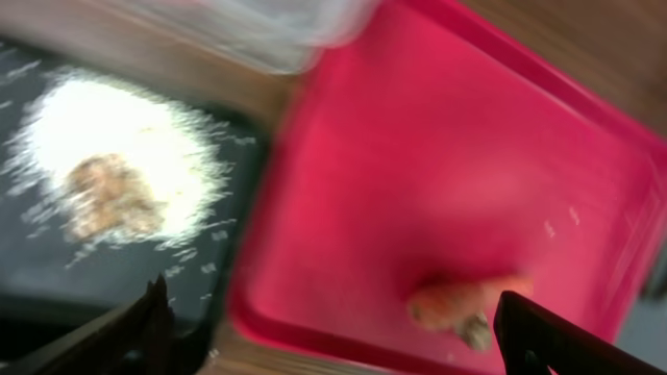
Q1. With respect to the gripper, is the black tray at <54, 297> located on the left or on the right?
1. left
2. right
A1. 1

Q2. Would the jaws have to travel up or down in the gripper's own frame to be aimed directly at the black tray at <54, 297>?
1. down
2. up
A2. 1

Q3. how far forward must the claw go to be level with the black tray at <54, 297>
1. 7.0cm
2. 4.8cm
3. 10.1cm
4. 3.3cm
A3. 3

